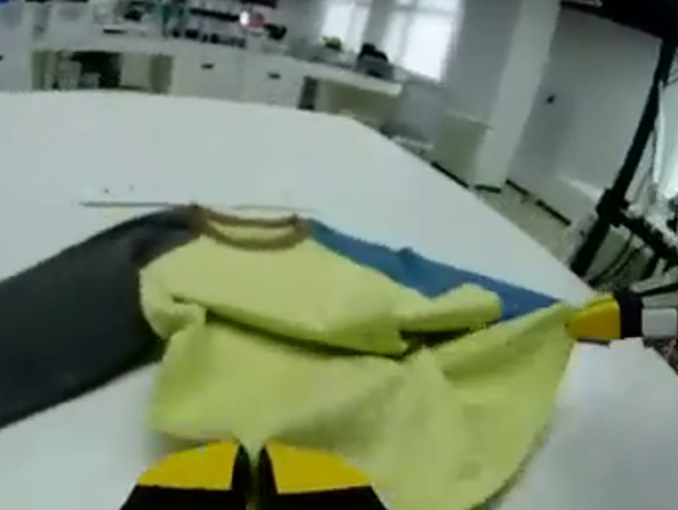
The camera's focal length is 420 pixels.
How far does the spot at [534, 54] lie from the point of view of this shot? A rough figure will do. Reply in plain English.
Along the camera's viewing axis, the spot at [534, 54] is 3933 mm out.

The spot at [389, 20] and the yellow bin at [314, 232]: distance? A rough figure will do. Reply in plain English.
I can't answer that: there isn't a yellow bin in the photo.

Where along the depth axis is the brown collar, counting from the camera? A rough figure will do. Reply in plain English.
In camera coordinates, the brown collar has a depth of 429 mm.

